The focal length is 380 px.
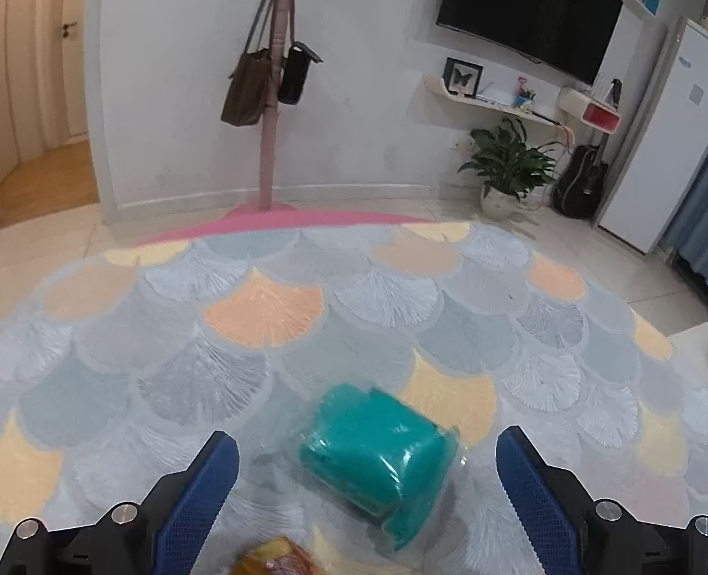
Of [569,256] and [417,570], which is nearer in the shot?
[417,570]

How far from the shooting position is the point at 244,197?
1.616 metres

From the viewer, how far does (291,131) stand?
58.69 inches

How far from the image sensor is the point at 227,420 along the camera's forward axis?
0.139 m

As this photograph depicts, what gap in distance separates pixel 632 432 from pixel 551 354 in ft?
0.226

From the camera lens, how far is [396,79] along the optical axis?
1.463m

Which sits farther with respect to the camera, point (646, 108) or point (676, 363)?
point (646, 108)

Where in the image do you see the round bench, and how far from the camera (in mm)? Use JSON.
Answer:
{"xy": [258, 322], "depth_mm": 176}

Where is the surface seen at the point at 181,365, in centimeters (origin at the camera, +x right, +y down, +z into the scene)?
(-7.6, 3.2, 15.2)

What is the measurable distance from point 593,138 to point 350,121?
5.320 feet

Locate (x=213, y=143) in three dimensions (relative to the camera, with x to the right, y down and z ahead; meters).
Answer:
(-0.570, -0.600, 1.407)

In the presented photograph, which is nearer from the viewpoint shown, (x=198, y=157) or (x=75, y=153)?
(x=198, y=157)

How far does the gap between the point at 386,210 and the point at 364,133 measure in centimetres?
37.9

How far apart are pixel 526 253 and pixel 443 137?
1661mm

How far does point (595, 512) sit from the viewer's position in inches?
2.33

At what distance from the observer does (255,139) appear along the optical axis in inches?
57.33

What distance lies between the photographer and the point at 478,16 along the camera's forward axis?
1.261 m

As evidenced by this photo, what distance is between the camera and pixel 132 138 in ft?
4.114
